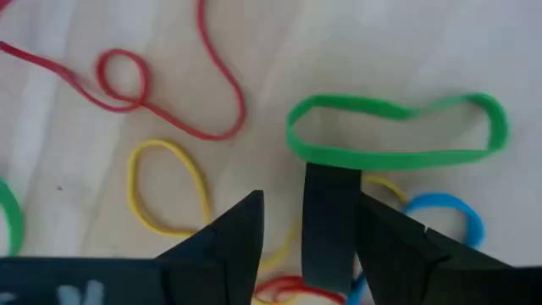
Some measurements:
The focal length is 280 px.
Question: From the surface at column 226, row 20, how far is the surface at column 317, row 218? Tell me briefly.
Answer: Looks like 77 mm.

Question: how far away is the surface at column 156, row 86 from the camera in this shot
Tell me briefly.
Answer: 108 mm, roughly.

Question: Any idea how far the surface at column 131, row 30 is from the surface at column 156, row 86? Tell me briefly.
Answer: Just about 22 mm.

